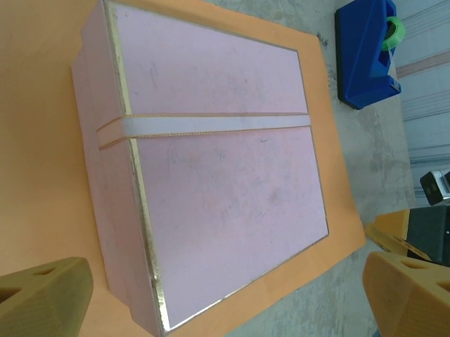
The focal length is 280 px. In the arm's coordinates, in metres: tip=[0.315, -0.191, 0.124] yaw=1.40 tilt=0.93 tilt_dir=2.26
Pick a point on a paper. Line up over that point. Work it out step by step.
Paper: at (42, 140)
Spot straight below the gripper: (167, 255)
Offset right in the image ~ -0.046 m
Offset up in the image ~ 0.059 m
Image right, in the arm's axes = (cos(yaw), sin(yaw)) = (cos(1.40), sin(1.40)) = (0.170, 0.985)
Image up, in the arm's axes = (-sin(yaw), cos(yaw)) = (-0.985, 0.170)
Move = offset right * image right + offset up * image up = -0.046 * (0.170, 0.985) + 0.059 * (-0.985, 0.170) = (-0.066, -0.035) m
Goal = tip + move = (0.315, -0.191) + (-0.066, -0.035) = (0.249, -0.226) m
Distance to move = sqrt((-0.066)**2 + (-0.035)**2) = 0.075 m
Already lined up (within 0.02 m)? 0.075 >= 0.02, so no
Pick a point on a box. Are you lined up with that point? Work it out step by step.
Box: at (218, 175)
Spot straight below the gripper: (167, 255)
Offset right in the image ~ 0.028 m
Offset up in the image ~ 0.039 m
Image right, in the arm's axes = (cos(yaw), sin(yaw)) = (cos(1.40), sin(1.40)) = (0.170, 0.985)
Image up, in the arm's axes = (-sin(yaw), cos(yaw)) = (-0.985, 0.170)
Move = offset right * image right + offset up * image up = 0.028 * (0.170, 0.985) + 0.039 * (-0.985, 0.170) = (-0.034, 0.034) m
Goal = tip + move = (0.315, -0.191) + (-0.034, 0.034) = (0.281, -0.157) m
Distance to move = sqrt((-0.034)**2 + 0.034**2) = 0.048 m
Lined up (within 0.02 m)? 0.048 >= 0.02, so no
